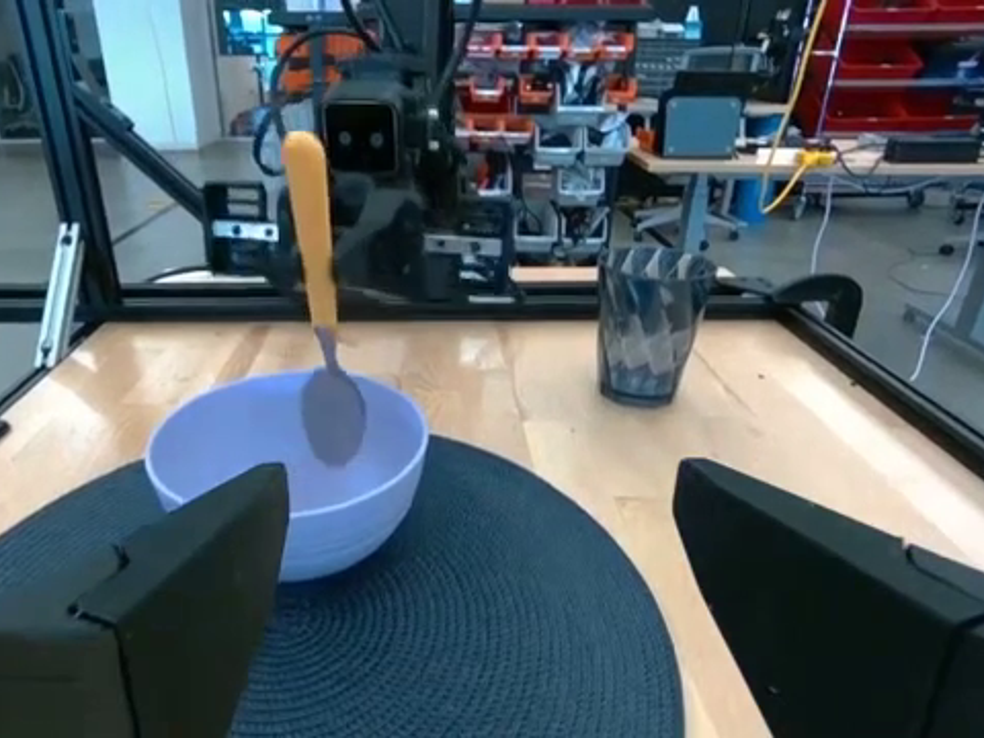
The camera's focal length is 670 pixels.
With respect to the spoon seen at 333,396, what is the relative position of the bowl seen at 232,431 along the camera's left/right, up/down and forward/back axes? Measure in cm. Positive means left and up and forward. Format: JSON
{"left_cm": 6.0, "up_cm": -2.1, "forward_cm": -1.1}
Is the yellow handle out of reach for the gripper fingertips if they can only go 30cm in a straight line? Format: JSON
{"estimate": false}
